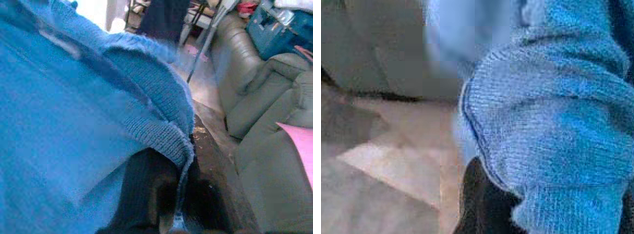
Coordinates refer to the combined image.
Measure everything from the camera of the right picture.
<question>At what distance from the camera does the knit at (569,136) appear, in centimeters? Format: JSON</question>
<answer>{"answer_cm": 6.0}</answer>
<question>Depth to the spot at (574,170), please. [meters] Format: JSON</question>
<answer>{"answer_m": 0.059}</answer>
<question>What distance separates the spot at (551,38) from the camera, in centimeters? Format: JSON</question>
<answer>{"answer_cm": 6.9}</answer>
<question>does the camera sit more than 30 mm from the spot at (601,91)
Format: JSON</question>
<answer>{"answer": true}</answer>
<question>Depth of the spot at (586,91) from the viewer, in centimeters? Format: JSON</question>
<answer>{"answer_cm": 6.3}</answer>
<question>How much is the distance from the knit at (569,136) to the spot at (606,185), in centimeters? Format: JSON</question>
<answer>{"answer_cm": 0.9}</answer>
